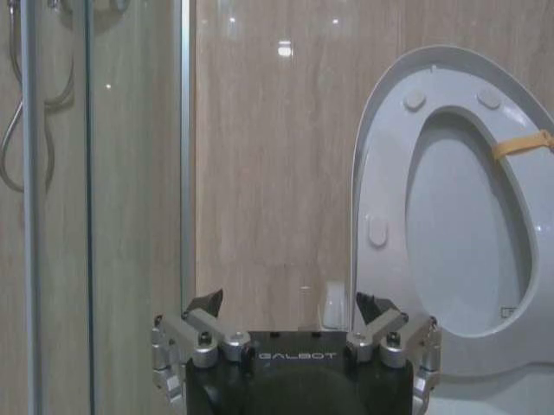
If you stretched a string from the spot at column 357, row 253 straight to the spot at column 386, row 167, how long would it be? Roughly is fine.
About 13 centimeters apart.
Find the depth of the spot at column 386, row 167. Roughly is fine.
Roughly 48 centimeters from the viewpoint.
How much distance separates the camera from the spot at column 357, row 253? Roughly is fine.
Somewhere near 44 centimeters.
